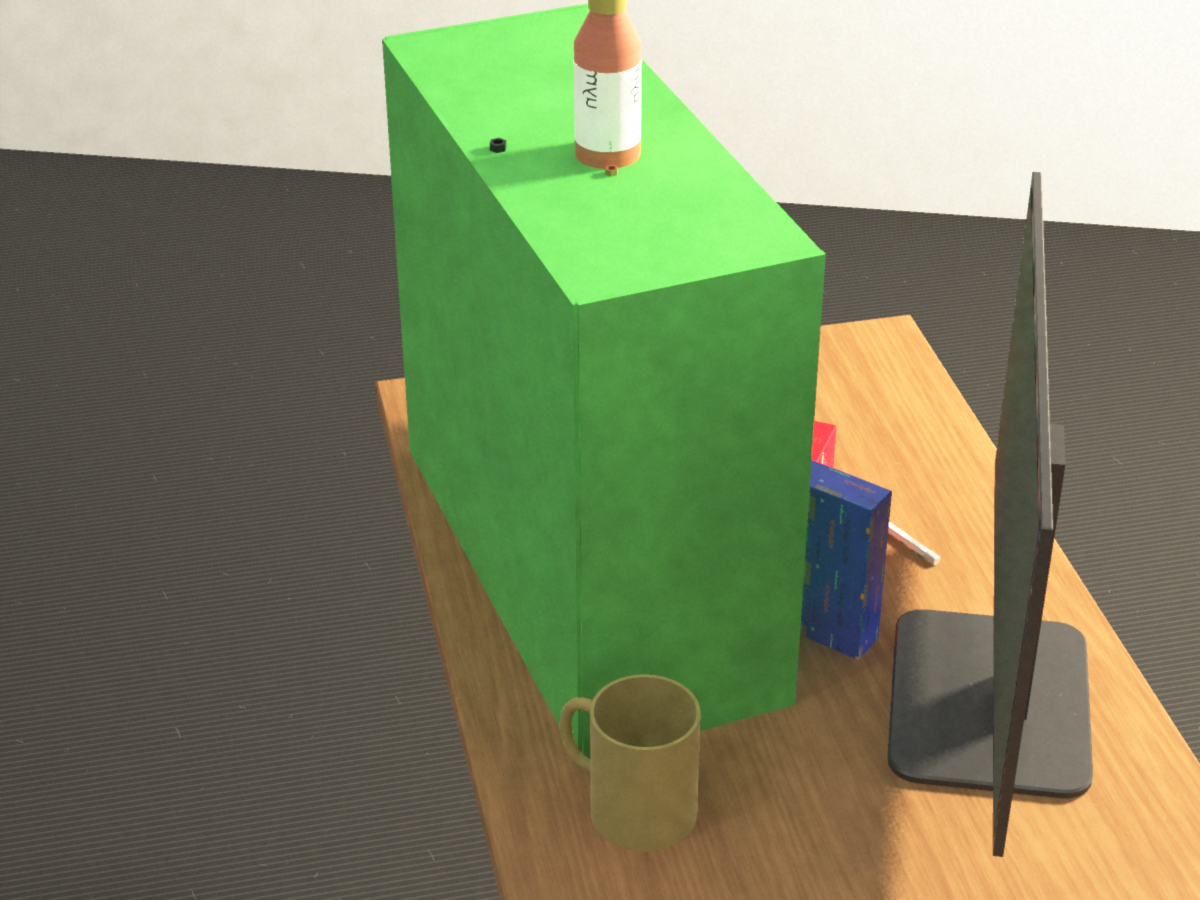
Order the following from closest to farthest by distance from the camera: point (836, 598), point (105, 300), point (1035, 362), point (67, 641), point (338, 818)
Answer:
point (1035, 362)
point (836, 598)
point (338, 818)
point (67, 641)
point (105, 300)

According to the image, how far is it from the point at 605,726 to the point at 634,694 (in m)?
0.04

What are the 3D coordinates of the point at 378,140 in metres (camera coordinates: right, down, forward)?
(-0.463, -0.647, 4.472)

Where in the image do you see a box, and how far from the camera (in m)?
(844,560), 1.858 m

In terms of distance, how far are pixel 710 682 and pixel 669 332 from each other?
1.190 feet

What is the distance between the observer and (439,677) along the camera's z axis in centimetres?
322.9

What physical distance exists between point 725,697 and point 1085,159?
2702mm

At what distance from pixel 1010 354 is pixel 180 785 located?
1.59 m

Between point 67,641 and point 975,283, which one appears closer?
point 67,641

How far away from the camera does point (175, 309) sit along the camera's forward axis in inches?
160.81

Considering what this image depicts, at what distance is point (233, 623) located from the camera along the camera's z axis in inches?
131.19

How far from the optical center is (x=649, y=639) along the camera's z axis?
175.3 centimetres

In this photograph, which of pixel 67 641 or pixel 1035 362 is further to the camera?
pixel 67 641

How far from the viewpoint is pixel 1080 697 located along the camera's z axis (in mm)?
1854

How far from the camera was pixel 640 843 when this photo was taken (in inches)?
67.60

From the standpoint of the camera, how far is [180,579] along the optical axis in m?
3.42

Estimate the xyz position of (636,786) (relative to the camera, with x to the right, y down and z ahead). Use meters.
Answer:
(0.029, 0.264, 1.681)

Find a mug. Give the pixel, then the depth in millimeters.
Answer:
(634, 778), 1676 millimeters

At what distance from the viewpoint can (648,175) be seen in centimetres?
170.0
